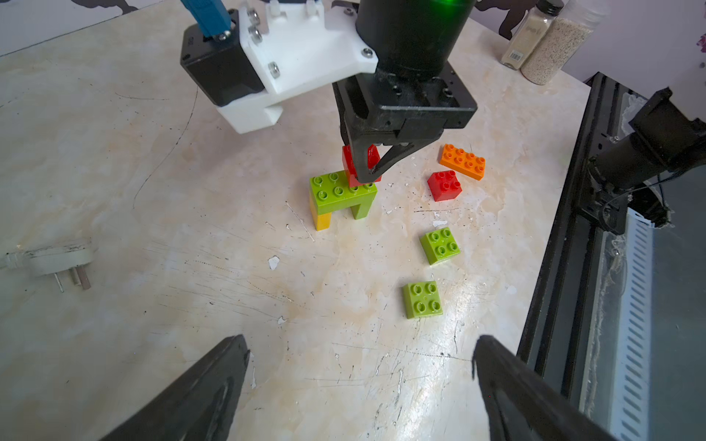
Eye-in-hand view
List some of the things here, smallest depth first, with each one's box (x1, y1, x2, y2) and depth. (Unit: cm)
green toy brick: [310, 171, 377, 219], 24.2 cm
green toy brick: [403, 281, 443, 319], 25.0 cm
green toy brick: [420, 228, 460, 265], 28.0 cm
spice bottle: [521, 0, 609, 85], 41.2 cm
spice bottle: [501, 0, 564, 70], 43.2 cm

